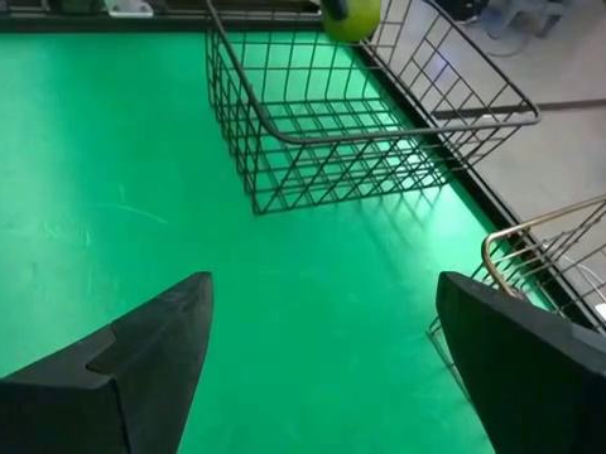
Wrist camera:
Input: Distance of point (153,254) from the lens? Give it in metres.
Output: 0.330 m.
Input: Can you tell how far point (487,39) is from the camera? Give it in metres.
Output: 2.758 m.
Input: How far away from the viewer does point (375,356) sit? Give it in metres.
Output: 0.333 m.
Input: Point (58,140) or point (157,353), which one's closer?
Output: Point (157,353).
Input: I'd like the distance from the camera to point (299,373). Give it in metres.
Output: 0.308 m.
Input: For this image, is point (481,72) less than 6 m away from the camera? Yes or no?
Output: Yes.
Input: Give me the direct distance from point (375,356) to point (153,254). Give it in metres.
Output: 0.198 m.
